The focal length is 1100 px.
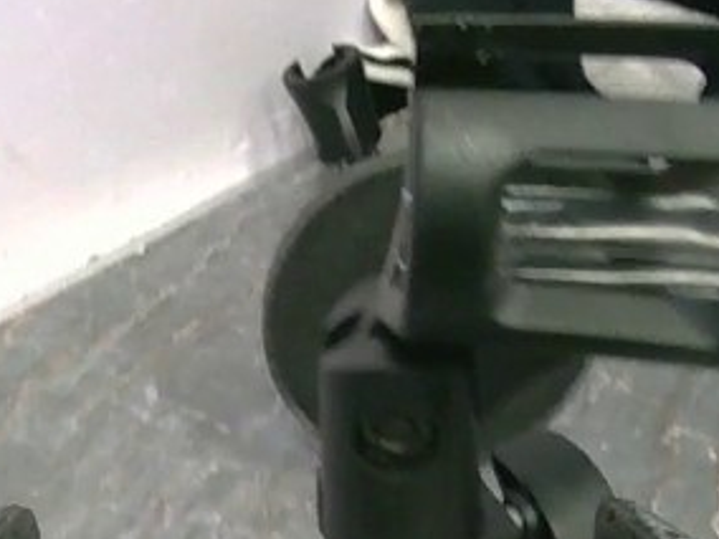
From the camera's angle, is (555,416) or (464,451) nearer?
(464,451)

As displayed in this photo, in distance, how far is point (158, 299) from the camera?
46.8 centimetres

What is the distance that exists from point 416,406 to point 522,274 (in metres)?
0.028

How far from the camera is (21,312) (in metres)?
0.465

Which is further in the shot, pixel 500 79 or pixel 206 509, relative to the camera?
pixel 206 509

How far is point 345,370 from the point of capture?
140mm

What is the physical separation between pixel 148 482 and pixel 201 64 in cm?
22.6

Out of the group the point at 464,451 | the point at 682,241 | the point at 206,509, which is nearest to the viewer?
the point at 682,241

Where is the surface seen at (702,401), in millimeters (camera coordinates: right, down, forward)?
(126, 49, 403)

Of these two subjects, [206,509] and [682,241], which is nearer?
[682,241]

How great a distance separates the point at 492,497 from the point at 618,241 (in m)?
0.067

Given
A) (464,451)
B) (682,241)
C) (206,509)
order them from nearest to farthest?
(682,241)
(464,451)
(206,509)

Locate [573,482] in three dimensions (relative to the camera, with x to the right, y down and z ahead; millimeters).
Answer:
(35, 35, 176)

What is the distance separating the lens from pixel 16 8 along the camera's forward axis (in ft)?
1.479

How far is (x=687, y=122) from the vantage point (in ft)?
0.371

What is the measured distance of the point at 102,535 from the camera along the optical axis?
36.1 centimetres

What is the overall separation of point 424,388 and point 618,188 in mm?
36

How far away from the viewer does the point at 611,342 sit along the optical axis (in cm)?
12.1

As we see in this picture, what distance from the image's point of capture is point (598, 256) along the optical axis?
0.389ft

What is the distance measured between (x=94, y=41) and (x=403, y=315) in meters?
0.392

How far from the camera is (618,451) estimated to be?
0.385 metres

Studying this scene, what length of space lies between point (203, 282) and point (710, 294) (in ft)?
1.231

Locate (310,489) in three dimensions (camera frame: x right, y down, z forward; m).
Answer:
(-0.017, 0.077, 0.375)
